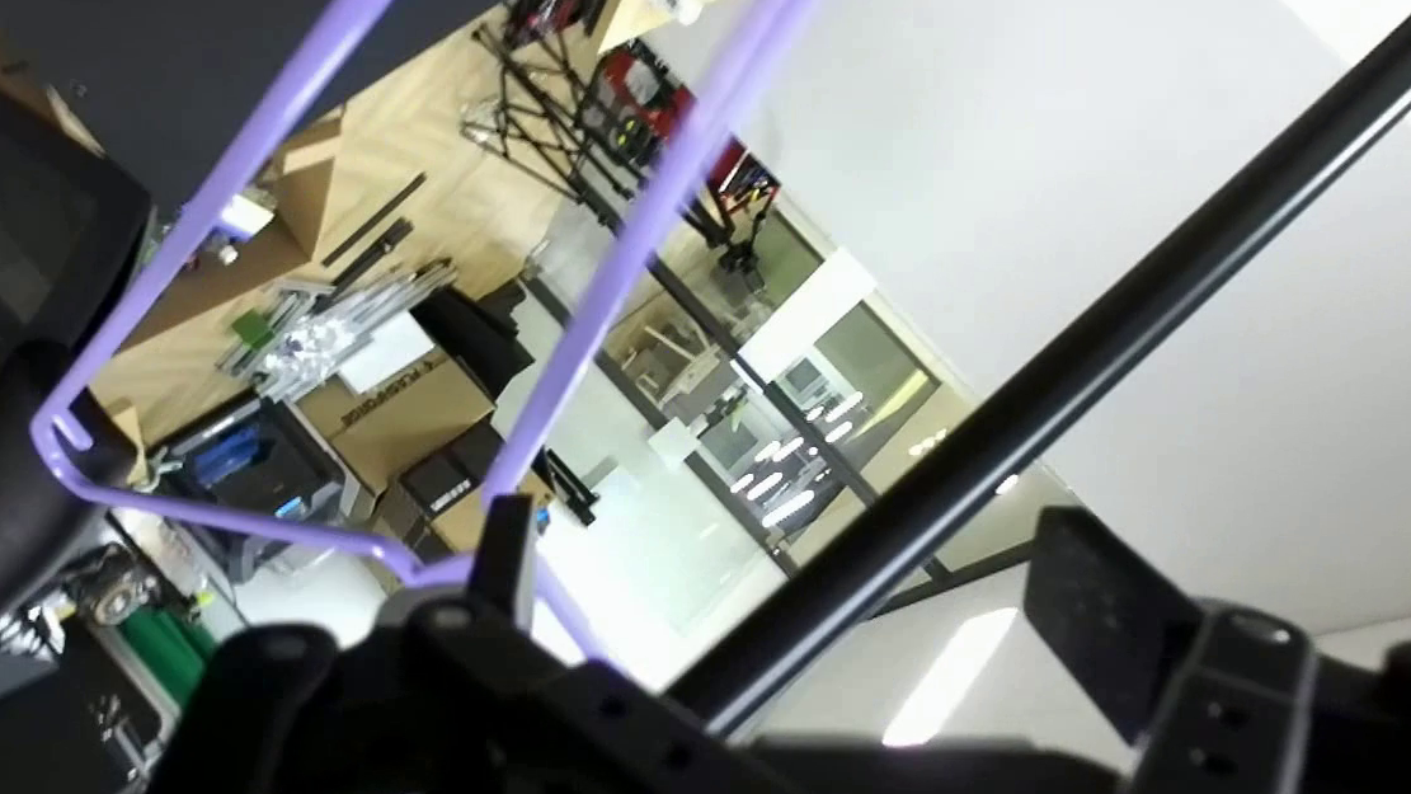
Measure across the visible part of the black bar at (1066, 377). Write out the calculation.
Actual span: about 2.2 cm
Edges: (1041, 349), (1092, 406)
Apparent span = sqrt((1092 - 1041)^2 + (406 - 349)^2) = 76 px
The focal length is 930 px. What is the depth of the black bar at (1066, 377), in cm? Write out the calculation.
Depth = focal length * actual span / apparent span = 930 * 2.2 / 76 = 26.9 cm
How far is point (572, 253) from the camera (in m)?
4.712
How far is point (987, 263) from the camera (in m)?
2.168
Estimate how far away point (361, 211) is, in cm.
322.8
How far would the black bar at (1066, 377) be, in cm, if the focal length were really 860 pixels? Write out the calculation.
Depth = focal length * actual span / apparent span = 860 * 2.2 / 76 = 24.9 cm
